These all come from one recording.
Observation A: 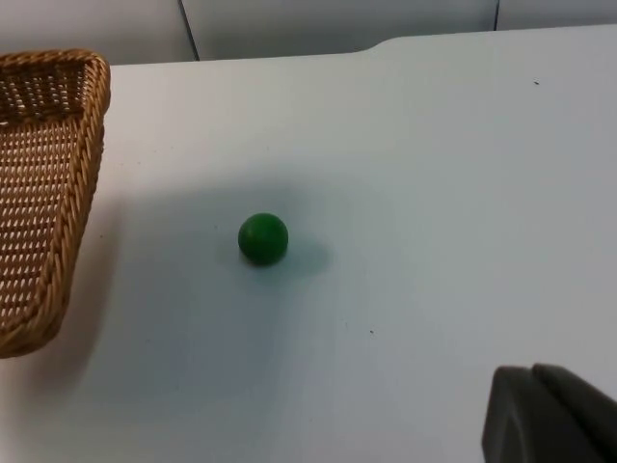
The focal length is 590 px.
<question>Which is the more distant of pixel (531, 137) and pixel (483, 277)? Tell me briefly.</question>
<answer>Pixel (531, 137) is further.</answer>
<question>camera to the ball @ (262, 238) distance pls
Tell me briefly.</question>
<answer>Approximately 19.7 inches.</answer>
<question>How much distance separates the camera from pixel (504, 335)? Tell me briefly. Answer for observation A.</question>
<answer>The depth is 17.8 inches.</answer>
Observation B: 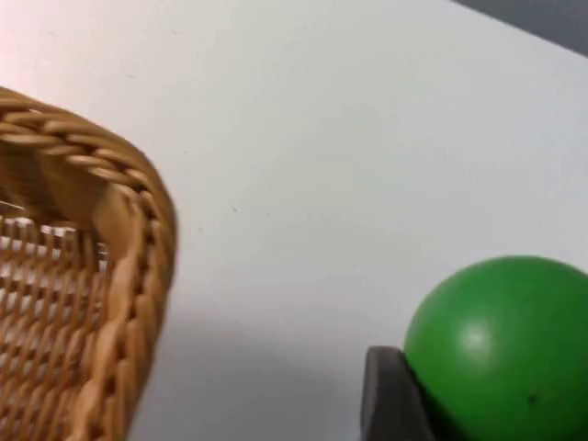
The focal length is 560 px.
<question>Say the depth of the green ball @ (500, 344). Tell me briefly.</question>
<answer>The green ball @ (500, 344) sits about 3.8 inches away.</answer>
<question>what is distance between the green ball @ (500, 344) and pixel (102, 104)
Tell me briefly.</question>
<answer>Estimated: 11.4 inches.</answer>
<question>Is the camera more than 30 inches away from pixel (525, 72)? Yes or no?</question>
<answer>no</answer>
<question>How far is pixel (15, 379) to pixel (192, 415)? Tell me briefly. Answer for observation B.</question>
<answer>Around 3.5 inches.</answer>
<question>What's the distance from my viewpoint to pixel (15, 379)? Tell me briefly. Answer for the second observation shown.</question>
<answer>I'd estimate 11.0 inches.</answer>
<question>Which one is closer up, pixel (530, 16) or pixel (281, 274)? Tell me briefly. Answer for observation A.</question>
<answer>That's pixel (281, 274).</answer>
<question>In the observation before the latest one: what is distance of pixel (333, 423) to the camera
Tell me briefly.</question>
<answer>Roughly 16.6 inches.</answer>
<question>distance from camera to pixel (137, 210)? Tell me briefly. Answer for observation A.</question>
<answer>About 23.4 inches from the camera.</answer>
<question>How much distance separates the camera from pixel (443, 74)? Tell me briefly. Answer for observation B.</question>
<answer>That's 13.1 inches.</answer>
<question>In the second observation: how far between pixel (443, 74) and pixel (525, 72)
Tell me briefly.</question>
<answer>I'd say 1.9 inches.</answer>
